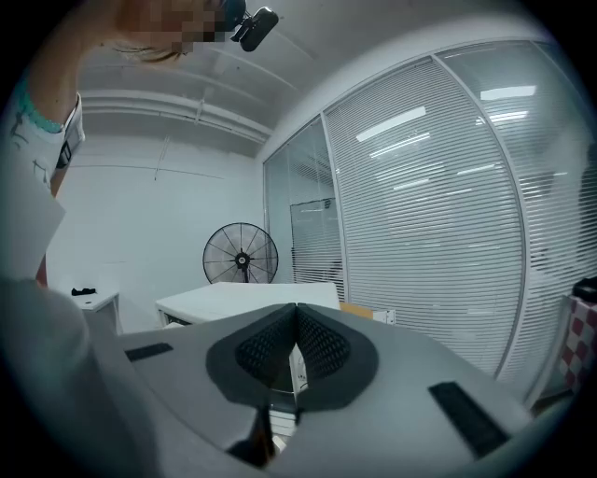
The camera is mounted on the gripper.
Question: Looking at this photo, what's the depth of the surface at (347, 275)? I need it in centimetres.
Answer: 91

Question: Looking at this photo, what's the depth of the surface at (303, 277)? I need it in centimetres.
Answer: 126

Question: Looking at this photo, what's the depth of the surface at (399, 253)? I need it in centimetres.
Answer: 67

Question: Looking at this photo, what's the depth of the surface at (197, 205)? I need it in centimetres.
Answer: 139

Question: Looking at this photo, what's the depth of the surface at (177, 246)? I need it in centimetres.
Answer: 123

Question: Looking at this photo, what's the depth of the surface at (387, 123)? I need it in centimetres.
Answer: 65

